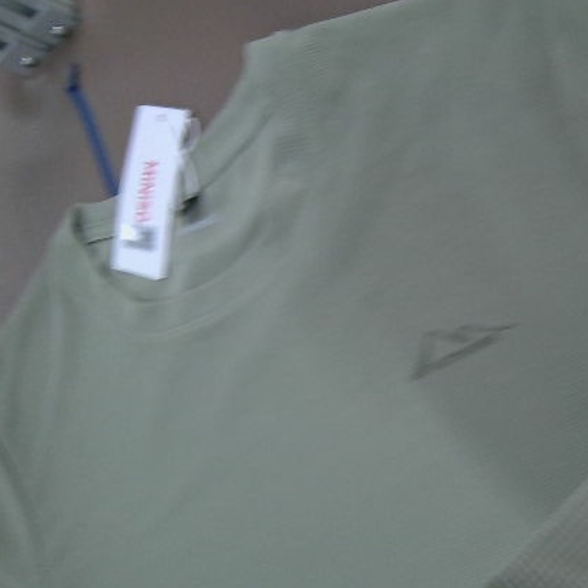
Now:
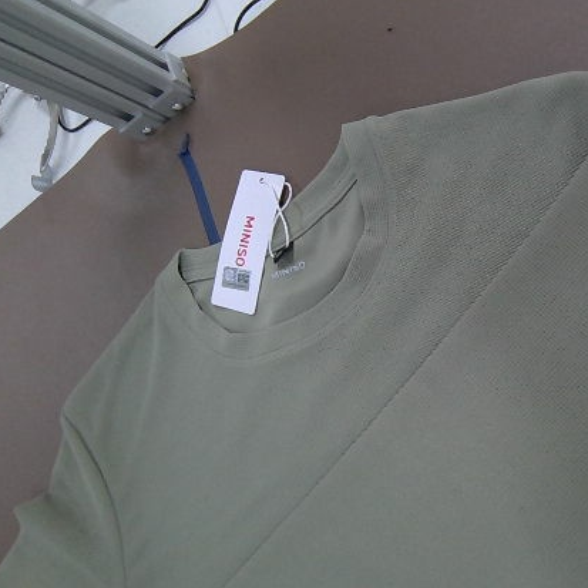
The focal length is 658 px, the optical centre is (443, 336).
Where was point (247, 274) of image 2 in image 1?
[150, 231]
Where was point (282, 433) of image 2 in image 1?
[203, 418]
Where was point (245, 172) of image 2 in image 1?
[140, 109]
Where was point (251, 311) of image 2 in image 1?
[159, 275]
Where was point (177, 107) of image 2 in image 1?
[58, 31]
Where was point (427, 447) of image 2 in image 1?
[367, 432]
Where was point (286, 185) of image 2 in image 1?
[190, 122]
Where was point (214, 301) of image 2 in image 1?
[115, 265]
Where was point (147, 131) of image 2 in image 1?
[27, 62]
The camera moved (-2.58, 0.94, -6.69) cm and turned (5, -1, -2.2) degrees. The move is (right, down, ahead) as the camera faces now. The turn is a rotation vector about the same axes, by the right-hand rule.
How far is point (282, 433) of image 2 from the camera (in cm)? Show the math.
In image 1: (203, 418)
Lens distortion: small
Without the rotation = (203, 418) rotated by (-5, 1, 2.2) degrees = (209, 467)
Parallax in x = 209 - 282 = -73 px
Pixels from centre = 209 - 443 = -234 px
Depth = (focal length × move right - pixels from centre × move ahead) / parallax = (658 × (-2.58) - (-234) × (-6.69)) / (-73) = (-1697.64 - 1565.46) / (-73) = -3263.1 / (-73) = 44.7 cm
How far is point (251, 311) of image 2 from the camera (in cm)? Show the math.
In image 1: (159, 275)
Lens distortion: small
Without the rotation = (159, 275) rotated by (-5, 1, 2.2) degrees = (175, 322)
Parallax in x = 175 - 251 = -76 px
Pixels from centre = 175 - 443 = -268 px
Depth = (focal length × move right - pixels from centre × move ahead) / parallax = (658 × (-2.58) - (-268) × (-6.69)) / (-76) = (-1697.64 - 1792.92) / (-76) = -3490.56 / (-76) = 45.9 cm
